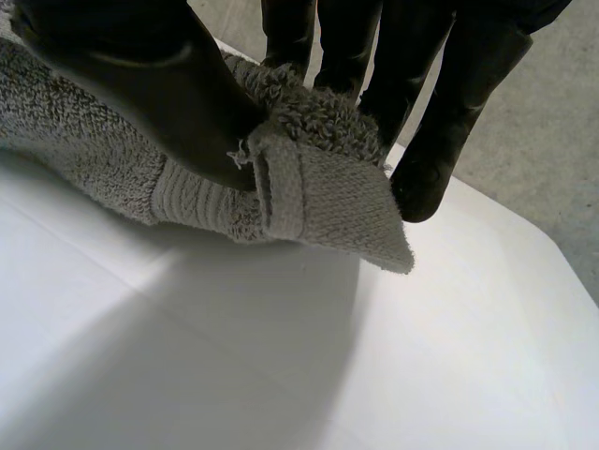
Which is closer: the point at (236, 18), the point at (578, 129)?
The point at (578, 129)
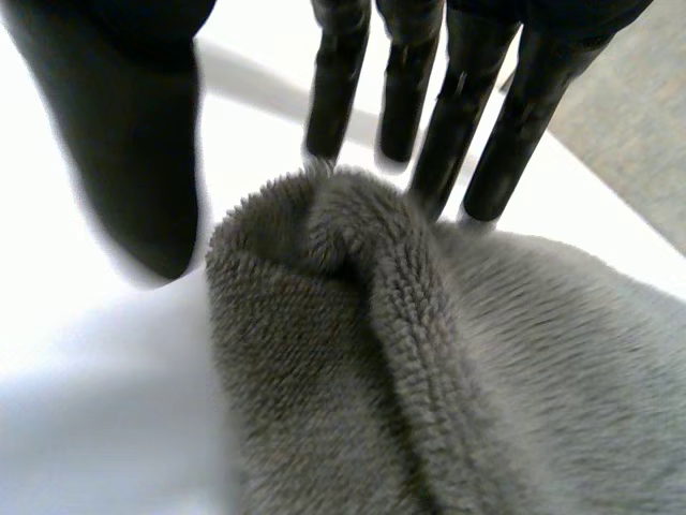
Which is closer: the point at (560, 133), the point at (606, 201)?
The point at (606, 201)
